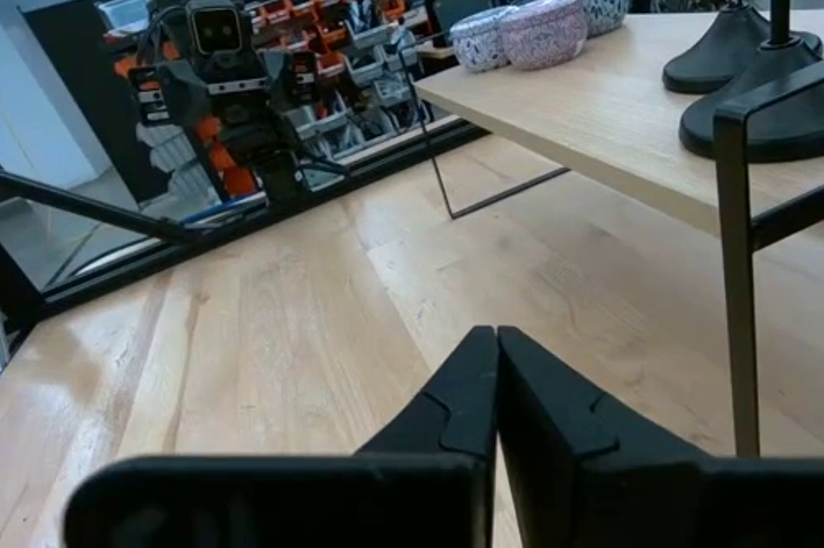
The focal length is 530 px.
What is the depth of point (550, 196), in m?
0.544
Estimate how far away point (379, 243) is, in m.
0.573
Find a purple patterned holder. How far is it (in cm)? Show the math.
Pixel: (540, 30)
Endpoints: (503, 47), (585, 19)
Apparent span = sqrt((585 - 503)**2 + (47 - 19)**2) = 87 px
Real span ~ 6.3 cm
Depth = focal length * real span / apparent span = 530 * 6.3 / 87 = 38.4 cm
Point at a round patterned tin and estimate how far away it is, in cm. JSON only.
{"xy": [475, 31], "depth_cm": 43.1}
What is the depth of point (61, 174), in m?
4.331
